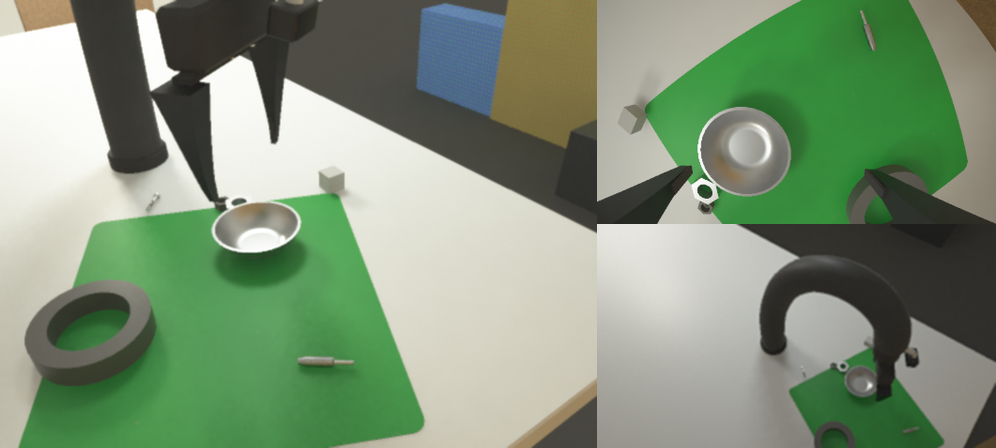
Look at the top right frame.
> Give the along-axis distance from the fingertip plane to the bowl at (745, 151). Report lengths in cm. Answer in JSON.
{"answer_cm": 12.1}
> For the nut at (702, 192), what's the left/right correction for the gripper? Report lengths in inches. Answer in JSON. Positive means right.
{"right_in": -3.9}
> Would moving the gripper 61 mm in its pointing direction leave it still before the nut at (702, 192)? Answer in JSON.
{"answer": true}
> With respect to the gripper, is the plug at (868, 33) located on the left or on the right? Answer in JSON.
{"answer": "right"}
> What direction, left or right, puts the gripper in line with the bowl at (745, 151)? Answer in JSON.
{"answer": "left"}
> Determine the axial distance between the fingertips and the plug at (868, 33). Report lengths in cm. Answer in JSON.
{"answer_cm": 11.6}
